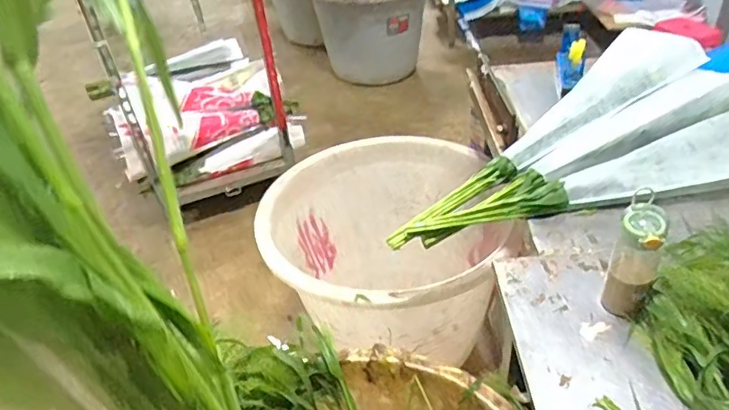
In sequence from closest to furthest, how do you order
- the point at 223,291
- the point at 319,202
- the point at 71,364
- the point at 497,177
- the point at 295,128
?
the point at 71,364 → the point at 497,177 → the point at 319,202 → the point at 223,291 → the point at 295,128

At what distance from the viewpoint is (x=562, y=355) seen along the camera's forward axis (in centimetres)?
82.1

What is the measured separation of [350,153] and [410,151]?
7.08 inches

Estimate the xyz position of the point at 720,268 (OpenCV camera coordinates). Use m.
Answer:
(0.538, 0.095, 0.801)

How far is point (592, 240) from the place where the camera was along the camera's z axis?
103.8cm

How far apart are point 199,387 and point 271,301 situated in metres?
1.908

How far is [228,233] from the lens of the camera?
2329 millimetres

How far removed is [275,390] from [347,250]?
2.941ft

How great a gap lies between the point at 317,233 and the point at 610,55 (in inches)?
38.54

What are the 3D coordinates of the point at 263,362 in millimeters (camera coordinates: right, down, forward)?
(-187, 298, 1068)

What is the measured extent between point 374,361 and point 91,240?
94.3cm

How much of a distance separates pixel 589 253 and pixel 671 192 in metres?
0.238

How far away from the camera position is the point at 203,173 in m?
2.402

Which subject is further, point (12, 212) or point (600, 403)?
point (600, 403)

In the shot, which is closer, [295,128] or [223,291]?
[223,291]

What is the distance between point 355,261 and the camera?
1908mm

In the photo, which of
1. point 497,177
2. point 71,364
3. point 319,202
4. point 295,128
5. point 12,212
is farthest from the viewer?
point 295,128

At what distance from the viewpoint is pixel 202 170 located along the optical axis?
94.50 inches

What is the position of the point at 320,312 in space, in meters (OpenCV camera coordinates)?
(-0.113, 0.284, 1.482)

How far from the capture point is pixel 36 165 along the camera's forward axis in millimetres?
207

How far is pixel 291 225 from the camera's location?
5.470 ft

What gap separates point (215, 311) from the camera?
7.001ft
